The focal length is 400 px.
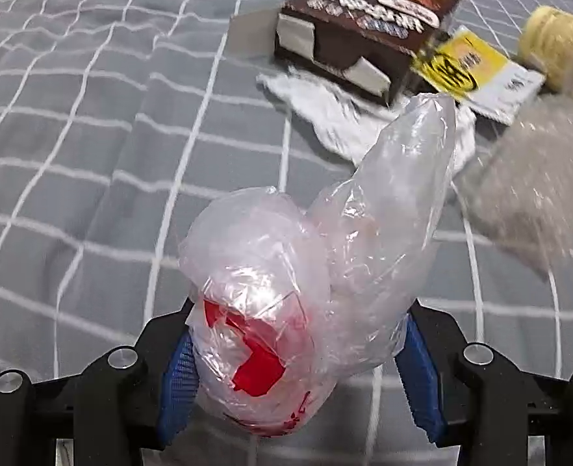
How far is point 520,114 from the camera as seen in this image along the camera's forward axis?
8.29 inches

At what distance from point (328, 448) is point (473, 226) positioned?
0.427 feet

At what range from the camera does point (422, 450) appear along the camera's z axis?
15.7cm

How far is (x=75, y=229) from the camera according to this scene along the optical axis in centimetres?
17.4

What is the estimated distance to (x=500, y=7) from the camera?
0.38m

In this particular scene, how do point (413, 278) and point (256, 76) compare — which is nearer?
point (413, 278)

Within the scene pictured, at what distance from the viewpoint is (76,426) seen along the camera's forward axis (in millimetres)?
57

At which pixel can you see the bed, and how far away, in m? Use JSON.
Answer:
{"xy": [41, 123], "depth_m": 0.202}

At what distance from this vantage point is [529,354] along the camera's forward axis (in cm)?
16.3

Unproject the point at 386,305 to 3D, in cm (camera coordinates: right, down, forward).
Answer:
(2.2, 1.7, 8.7)

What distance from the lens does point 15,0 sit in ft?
0.94

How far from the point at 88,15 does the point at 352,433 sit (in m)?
0.35

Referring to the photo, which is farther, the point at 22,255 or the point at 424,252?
the point at 22,255

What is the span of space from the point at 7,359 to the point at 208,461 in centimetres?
10.8

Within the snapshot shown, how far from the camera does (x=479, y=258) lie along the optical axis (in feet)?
0.60

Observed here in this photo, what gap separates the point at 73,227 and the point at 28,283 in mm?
36

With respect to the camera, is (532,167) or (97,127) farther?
(97,127)

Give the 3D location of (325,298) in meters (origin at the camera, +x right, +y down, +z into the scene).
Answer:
(0.008, 0.014, 0.084)
